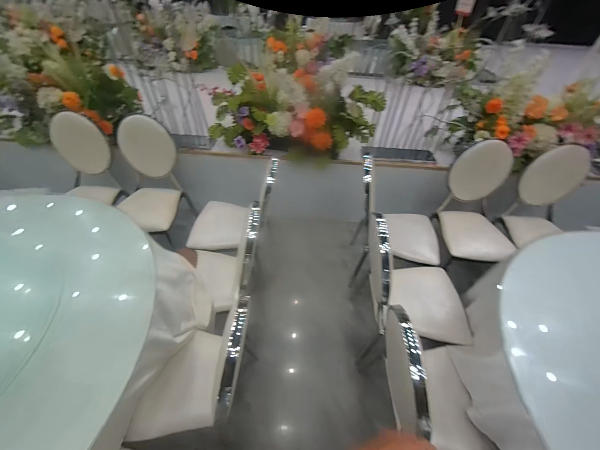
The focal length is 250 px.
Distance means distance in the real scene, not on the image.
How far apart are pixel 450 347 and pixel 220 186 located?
180.5 centimetres

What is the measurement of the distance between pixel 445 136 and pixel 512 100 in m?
0.461

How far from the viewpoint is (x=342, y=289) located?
2142 mm

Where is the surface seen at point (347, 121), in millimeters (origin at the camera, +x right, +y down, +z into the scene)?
(332, -728, 1765)

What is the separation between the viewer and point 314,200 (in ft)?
6.978

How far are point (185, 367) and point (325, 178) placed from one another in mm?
1531

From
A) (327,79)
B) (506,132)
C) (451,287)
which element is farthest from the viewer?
(506,132)

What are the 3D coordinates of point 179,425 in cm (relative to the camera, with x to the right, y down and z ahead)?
(-47.3, 78.1, 98.4)

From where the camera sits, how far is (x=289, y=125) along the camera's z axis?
5.514ft

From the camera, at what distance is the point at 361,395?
1.361m

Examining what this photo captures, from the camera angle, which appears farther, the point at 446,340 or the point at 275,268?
the point at 275,268

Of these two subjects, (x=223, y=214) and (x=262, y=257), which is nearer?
(x=223, y=214)

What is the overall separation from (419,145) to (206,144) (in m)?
1.634

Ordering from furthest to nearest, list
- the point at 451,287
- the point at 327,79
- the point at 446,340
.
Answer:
the point at 327,79
the point at 451,287
the point at 446,340

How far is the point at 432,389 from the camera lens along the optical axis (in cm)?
106.2

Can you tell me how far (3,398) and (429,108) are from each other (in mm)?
2329

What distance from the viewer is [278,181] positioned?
203.2 centimetres

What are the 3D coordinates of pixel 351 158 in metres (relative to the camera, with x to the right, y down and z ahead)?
(0.406, -0.521, 1.980)

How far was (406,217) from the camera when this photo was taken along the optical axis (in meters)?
1.567

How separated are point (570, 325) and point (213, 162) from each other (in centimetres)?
210.2

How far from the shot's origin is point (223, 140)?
193.6 cm

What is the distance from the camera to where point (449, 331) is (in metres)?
1.197

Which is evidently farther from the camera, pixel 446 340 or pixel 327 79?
pixel 327 79
